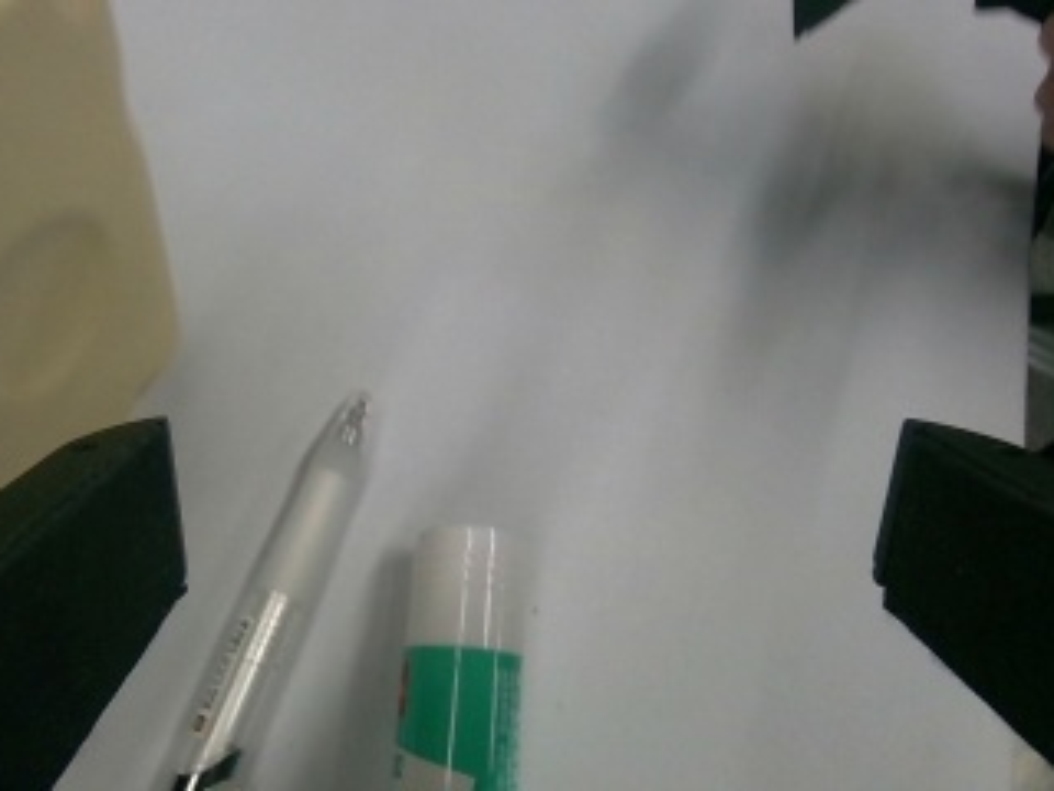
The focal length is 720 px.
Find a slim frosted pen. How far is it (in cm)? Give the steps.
Location: (258, 644)
Edge pixels: (248, 583), (308, 609)
Apparent size = √((308 - 248)² + (609 - 583)²) = 65 px
True size ≈ 1.5 cm
Depth = focal length × true size / apparent size = 720 × 1.5 / 65 = 16.6 cm
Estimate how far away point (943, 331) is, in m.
0.252
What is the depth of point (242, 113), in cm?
22.5
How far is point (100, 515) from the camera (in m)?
0.072
